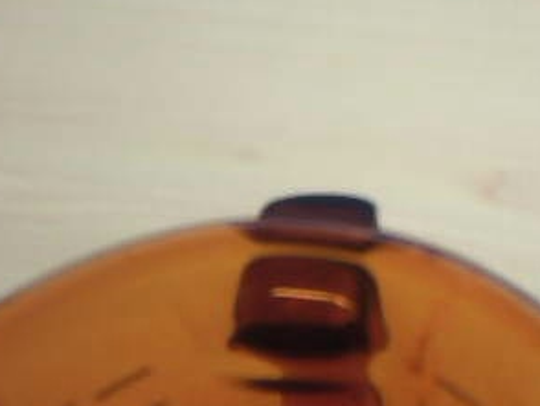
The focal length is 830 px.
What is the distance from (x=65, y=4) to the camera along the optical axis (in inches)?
17.02

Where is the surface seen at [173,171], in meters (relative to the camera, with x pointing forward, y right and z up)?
(0.322, -0.036, 0.012)

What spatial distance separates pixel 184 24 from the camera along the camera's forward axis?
40.7cm

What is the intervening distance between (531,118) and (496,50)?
0.054m

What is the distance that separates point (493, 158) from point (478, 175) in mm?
12

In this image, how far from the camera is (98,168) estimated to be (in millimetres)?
328

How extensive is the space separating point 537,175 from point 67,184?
17.3 centimetres

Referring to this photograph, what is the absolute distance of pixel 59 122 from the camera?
354 mm

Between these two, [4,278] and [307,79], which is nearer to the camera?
[4,278]

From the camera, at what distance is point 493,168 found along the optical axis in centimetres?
30.3

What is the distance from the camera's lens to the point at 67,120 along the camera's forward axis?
35.5cm

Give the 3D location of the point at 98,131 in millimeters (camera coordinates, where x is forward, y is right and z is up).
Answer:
(347, -67, 29)

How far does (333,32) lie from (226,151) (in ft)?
0.319

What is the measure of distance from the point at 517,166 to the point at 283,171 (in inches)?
3.44

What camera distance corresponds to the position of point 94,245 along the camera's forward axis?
0.295m

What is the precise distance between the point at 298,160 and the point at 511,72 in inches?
4.16

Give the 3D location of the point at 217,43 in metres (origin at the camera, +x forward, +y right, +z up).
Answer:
(0.391, -0.024, 0.074)

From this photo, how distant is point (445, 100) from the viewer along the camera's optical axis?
13.37 inches

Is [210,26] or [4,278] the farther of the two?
[210,26]

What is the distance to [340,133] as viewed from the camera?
32.9 cm
